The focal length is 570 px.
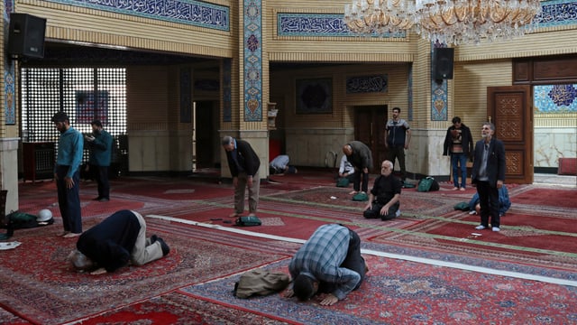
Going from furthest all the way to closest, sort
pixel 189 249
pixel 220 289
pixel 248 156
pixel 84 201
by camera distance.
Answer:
pixel 84 201 → pixel 248 156 → pixel 189 249 → pixel 220 289

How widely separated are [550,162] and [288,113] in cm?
590

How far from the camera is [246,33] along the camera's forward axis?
9.96 metres

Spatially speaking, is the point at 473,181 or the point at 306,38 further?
the point at 306,38

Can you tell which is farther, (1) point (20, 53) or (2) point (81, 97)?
(2) point (81, 97)

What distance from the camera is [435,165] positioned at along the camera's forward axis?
10.4 meters

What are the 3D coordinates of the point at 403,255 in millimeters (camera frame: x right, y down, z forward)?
(962, 774, 4805)

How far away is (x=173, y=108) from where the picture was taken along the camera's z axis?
472 inches

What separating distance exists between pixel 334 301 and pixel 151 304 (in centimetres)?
113

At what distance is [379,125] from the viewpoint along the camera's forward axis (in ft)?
39.7

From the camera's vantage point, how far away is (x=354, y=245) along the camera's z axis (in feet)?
12.3

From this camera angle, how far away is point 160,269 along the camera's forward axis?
4371 mm

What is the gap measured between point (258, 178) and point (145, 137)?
6108mm

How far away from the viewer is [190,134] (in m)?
12.1

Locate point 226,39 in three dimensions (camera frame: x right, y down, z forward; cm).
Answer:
(-106, -212, 988)

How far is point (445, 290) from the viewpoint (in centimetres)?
379

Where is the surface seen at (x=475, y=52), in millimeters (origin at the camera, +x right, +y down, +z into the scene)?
(3300, -1932, 10125)

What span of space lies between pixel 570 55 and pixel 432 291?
23.1ft

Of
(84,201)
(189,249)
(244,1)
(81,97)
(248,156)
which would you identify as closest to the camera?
(189,249)

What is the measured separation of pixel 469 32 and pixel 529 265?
3.64 meters

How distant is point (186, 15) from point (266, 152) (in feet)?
8.85

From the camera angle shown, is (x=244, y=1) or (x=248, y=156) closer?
(x=248, y=156)

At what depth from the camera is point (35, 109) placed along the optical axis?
11.7 metres
